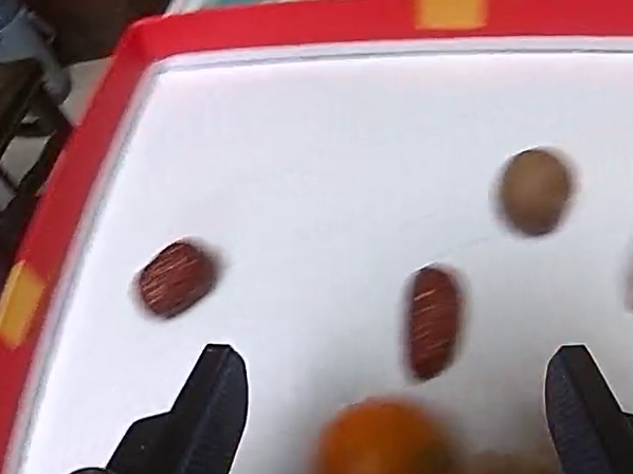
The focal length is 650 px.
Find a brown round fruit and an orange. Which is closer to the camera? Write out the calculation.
Brown round fruit: at (536, 190), depth ≈ 18.9 cm
Orange: at (382, 458), depth ≈ 13.8 cm
Comparison: 13.8 < 18.9
Closer to the camera: orange
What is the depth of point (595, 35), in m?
0.246
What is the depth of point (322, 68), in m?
0.263
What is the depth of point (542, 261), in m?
0.196
